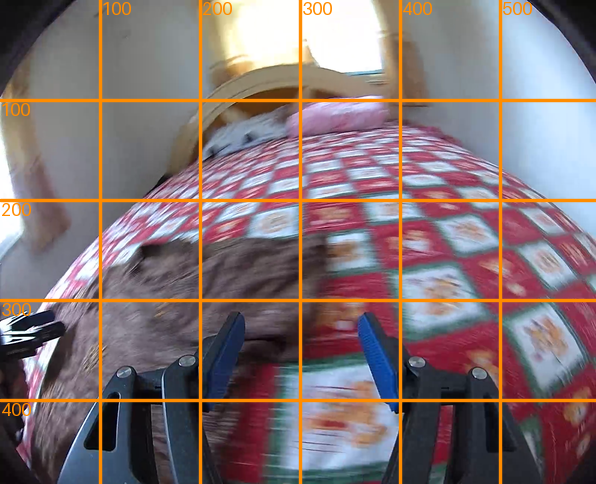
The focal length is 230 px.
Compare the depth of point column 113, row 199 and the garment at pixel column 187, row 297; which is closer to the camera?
the garment at pixel column 187, row 297
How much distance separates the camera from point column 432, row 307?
17.2 cm
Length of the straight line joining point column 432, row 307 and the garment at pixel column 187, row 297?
25.9 cm
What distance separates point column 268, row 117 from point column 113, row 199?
149.6 cm
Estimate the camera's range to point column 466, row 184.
35.2 cm
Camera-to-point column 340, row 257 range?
26.2 cm
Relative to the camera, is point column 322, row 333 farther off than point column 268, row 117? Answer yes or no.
no
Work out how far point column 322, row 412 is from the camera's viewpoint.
12.1 cm
